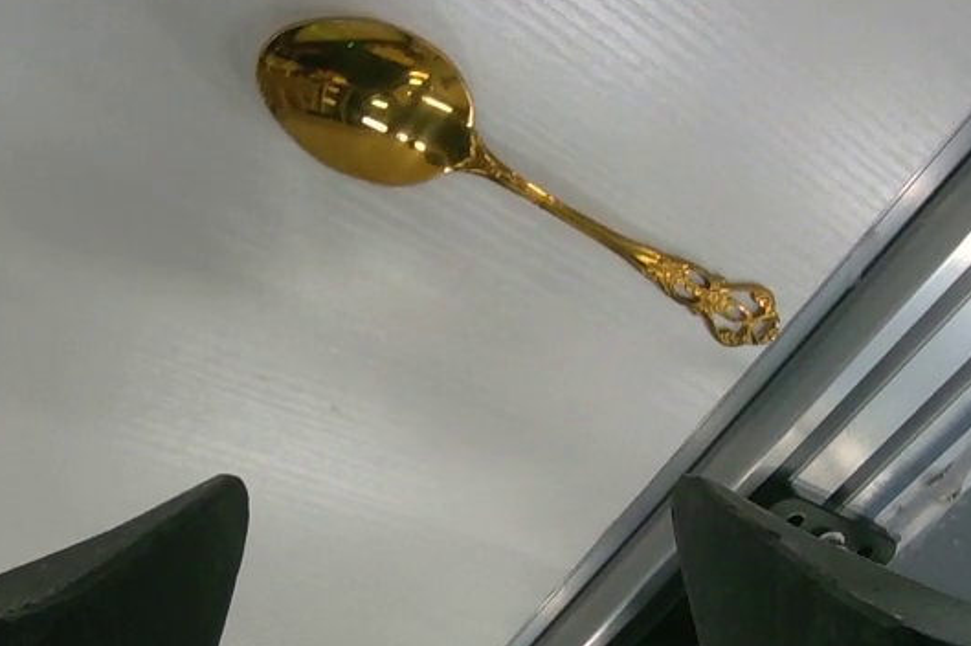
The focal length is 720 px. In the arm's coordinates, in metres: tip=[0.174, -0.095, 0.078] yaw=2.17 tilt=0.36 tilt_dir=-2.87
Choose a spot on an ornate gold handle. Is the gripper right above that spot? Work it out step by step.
Ornate gold handle: at (738, 311)
Going straight down, the gripper lands at: (432, 338)
Offset right in the image ≈ 0.093 m
Offset up in the image ≈ 0.005 m
Image right, in the arm's axes = (cos(yaw), sin(yaw)) = (cos(2.17), sin(2.17)) = (-0.564, 0.826)
Image up, in the arm's axes = (-sin(yaw), cos(yaw)) = (-0.826, -0.564)
Move = offset right × image right + offset up × image up = 0.093 × (-0.564, 0.826) + 0.005 × (-0.826, -0.564) = (-0.057, 0.074) m
New position = tip + move = (0.174, -0.095) + (-0.057, 0.074) = (0.117, -0.021) m
Length of the move = √((-0.057)² + 0.074²) = 0.093 m
Lined up (within 0.02 m)? 0.093 ≥ 0.02, so no
